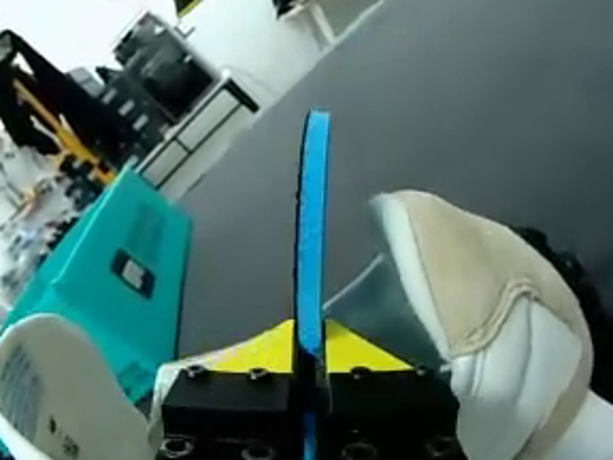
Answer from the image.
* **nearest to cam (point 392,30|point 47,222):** point 392,30
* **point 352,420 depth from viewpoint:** 7.6 centimetres
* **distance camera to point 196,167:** 313.9 centimetres
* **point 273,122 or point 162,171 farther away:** point 162,171
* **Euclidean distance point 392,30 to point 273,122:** 26.4 centimetres
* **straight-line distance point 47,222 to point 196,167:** 123.5 centimetres
